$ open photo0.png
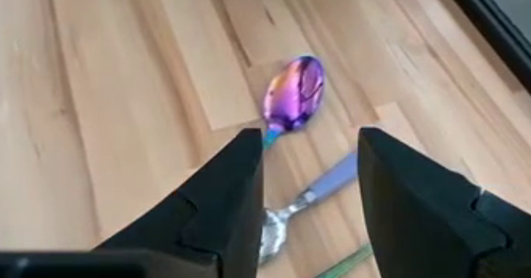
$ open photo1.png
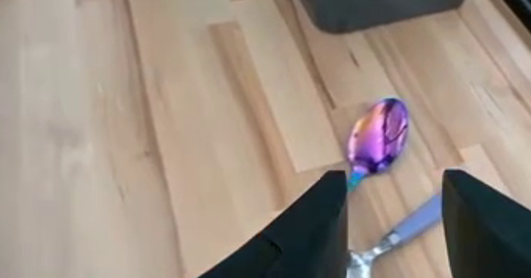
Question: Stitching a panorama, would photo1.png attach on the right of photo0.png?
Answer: No.

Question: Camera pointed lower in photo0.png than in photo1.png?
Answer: Yes.

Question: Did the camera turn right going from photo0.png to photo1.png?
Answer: No.

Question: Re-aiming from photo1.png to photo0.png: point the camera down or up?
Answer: Down.

